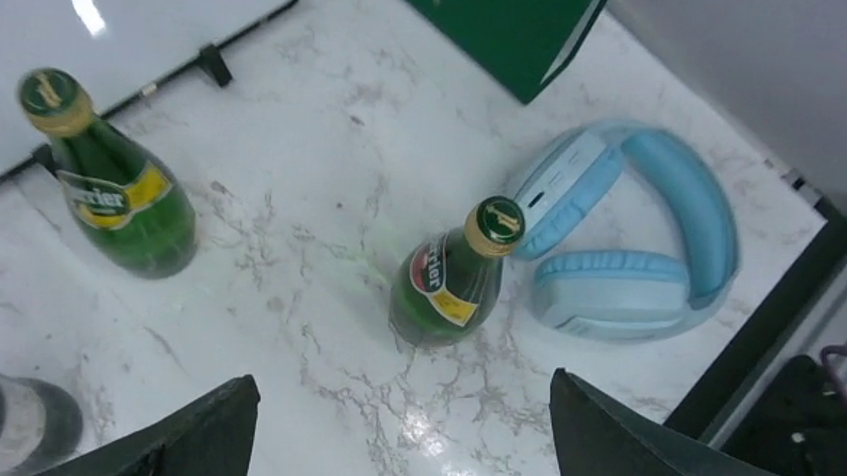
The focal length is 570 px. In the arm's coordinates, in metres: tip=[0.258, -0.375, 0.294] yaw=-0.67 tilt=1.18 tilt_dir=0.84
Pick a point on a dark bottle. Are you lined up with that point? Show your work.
Dark bottle: pixel (2, 426)
Spot straight below the gripper: (347, 456)
Error right in the image ≈ -0.179 m
Error up in the image ≈ 0.006 m
Image right, in the arm's axes = (cos(yaw), sin(yaw)) = (cos(-0.67), sin(-0.67)) = (0.784, -0.621)
Image up, in the arm's axes = (-sin(yaw), cos(yaw)) = (0.621, 0.784)
Move = error right · image right + error up · image up = -0.179 · (0.784, -0.621) + 0.006 · (0.621, 0.784) = (-0.137, 0.116) m
Goal = tip + move = (0.258, -0.375) + (-0.137, 0.116) = (0.121, -0.259) m
Distance to move = √((-0.137)² + 0.116²) = 0.180 m
Lined up (within 0.02 m)? 0.180 ≥ 0.02, so no
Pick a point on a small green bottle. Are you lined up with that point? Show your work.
Small green bottle: pixel (131, 207)
Spot straight below the gripper: (347, 456)
Error right in the image ≈ -0.132 m
Error up in the image ≈ 0.129 m
Image right, in the arm's axes = (cos(yaw), sin(yaw)) = (cos(-0.67), sin(-0.67)) = (0.784, -0.621)
Image up, in the arm's axes = (-sin(yaw), cos(yaw)) = (0.621, 0.784)
Move = error right · image right + error up · image up = -0.132 · (0.784, -0.621) + 0.129 · (0.621, 0.784) = (-0.023, 0.183) m
Goal = tip + move = (0.258, -0.375) + (-0.023, 0.183) = (0.235, -0.192) m
Distance to move = √((-0.023)² + 0.183²) = 0.184 m
Lined up (within 0.02 m)? 0.184 ≥ 0.02, so no
